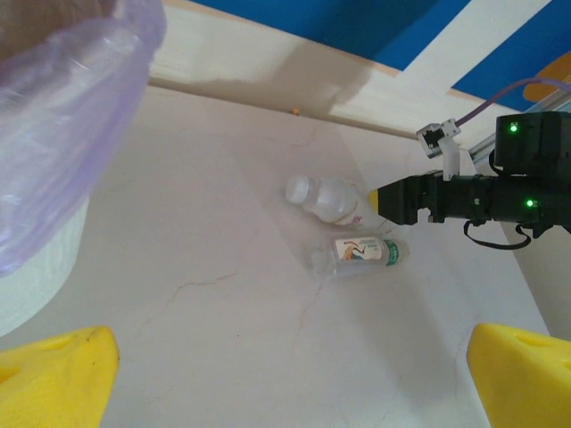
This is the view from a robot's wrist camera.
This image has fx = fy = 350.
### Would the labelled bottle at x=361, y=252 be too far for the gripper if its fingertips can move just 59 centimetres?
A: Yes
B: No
B

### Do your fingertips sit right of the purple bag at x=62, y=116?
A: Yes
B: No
A

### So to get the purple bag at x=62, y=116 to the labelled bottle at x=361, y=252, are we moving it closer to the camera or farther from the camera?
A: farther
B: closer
A

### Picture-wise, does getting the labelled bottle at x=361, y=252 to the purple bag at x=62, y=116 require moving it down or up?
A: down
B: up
B

